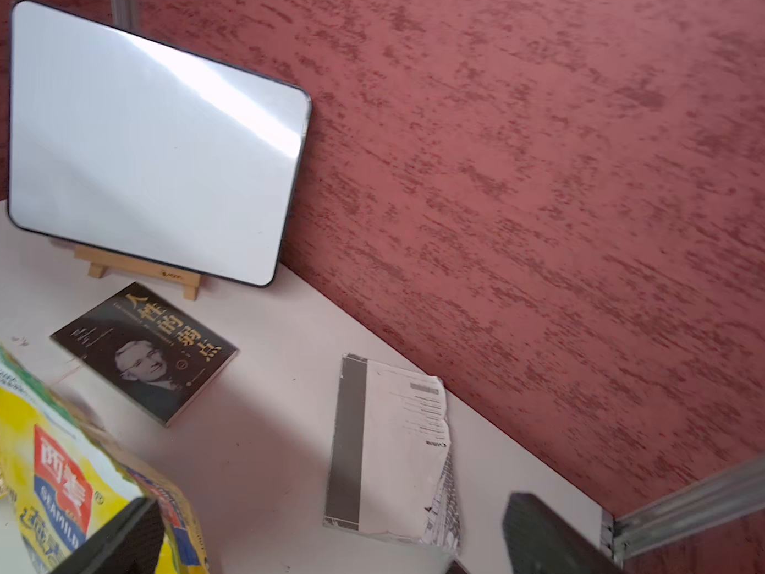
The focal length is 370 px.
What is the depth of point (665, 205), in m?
0.403
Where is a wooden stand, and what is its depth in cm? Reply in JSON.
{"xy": [102, 260], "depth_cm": 58.1}
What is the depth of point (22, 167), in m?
0.551
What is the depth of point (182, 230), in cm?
59.4
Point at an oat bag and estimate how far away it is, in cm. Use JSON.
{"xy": [72, 480], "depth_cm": 23.5}
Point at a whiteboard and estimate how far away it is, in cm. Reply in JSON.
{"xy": [157, 140], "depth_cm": 55.5}
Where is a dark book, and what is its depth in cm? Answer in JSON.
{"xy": [153, 351], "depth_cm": 54.1}
